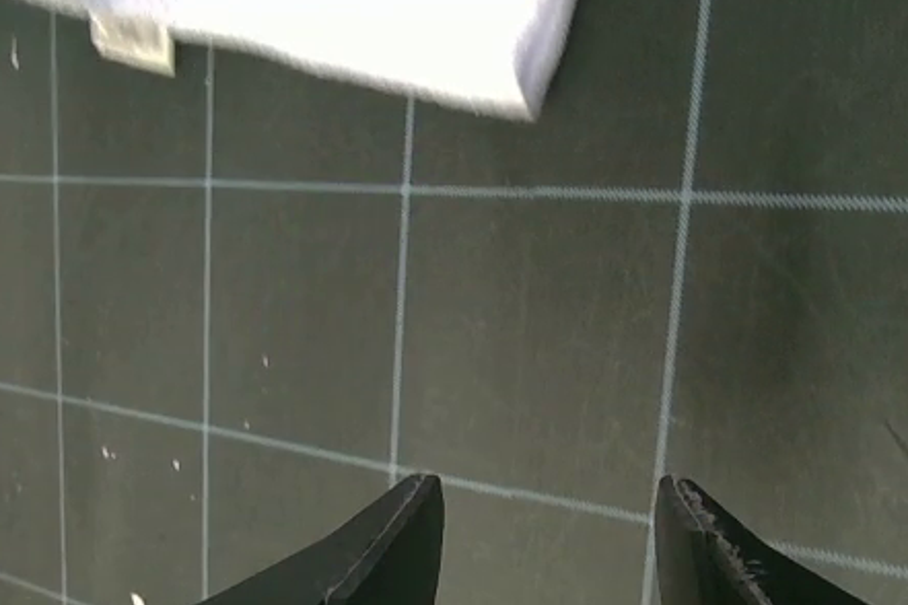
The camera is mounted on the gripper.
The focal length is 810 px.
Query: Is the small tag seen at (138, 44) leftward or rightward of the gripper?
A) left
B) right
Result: A)
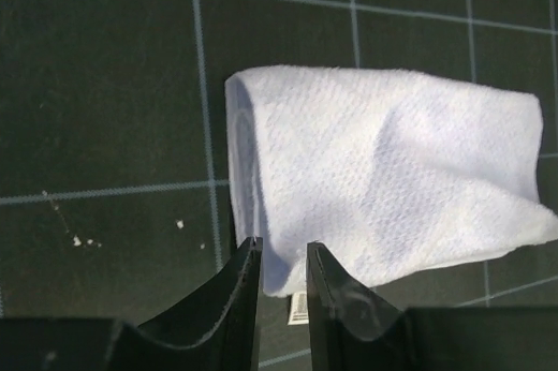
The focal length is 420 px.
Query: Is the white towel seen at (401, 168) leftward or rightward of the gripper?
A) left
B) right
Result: B)
